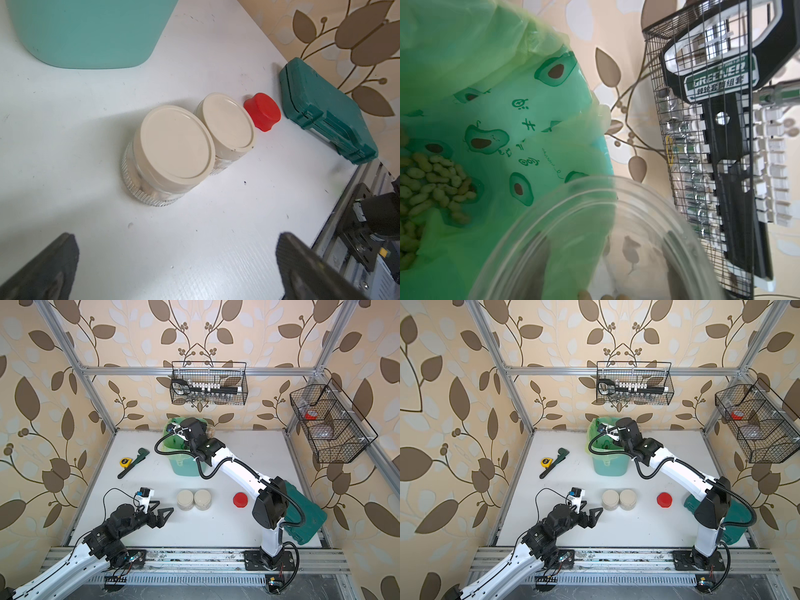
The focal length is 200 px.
[request] distance camera the jars at x=174, y=145
(Unit: centimeters) Reply in plain English.
[reply] The jars at x=174, y=145 has a depth from the camera of 18.9 cm.
[request] How far sideways must you move the gripper to be aligned with the jars at x=174, y=145 in centimeters? Reply in plain English.
[reply] Measured sideways from the fingers, the position of the jars at x=174, y=145 is 0.3 cm to the left.
